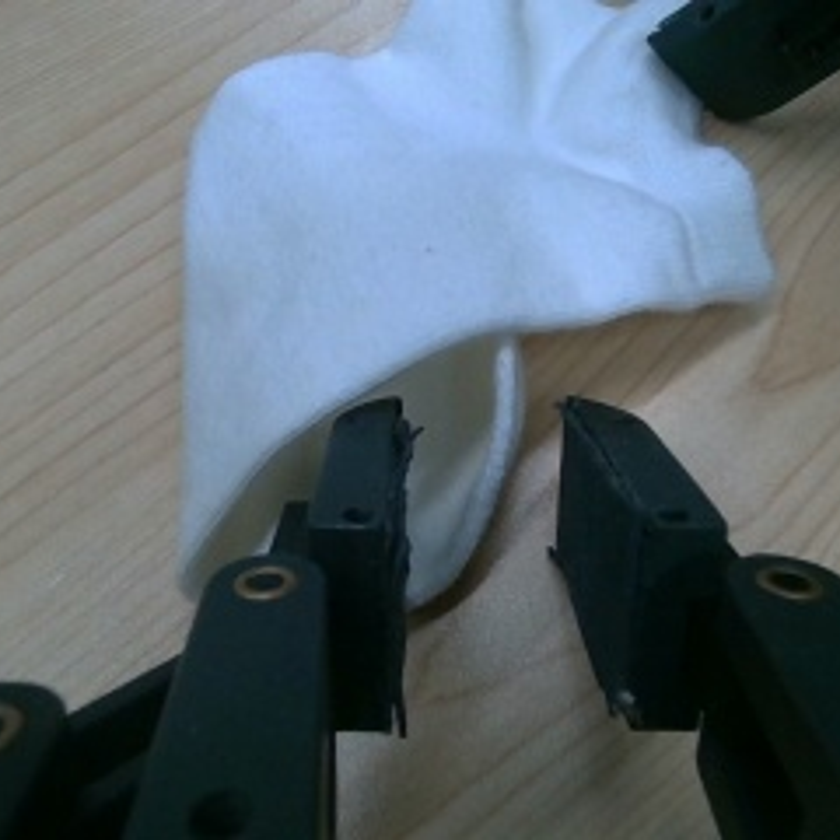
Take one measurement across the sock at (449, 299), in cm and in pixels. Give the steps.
True size ≈ 7.5 cm
Edges: (187, 292), (701, 306)
Size in the image = √((701 - 187)² + (306 - 292)²) = 514 px
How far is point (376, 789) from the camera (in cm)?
10.1
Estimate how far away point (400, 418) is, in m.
0.087
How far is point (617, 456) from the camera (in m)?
0.081
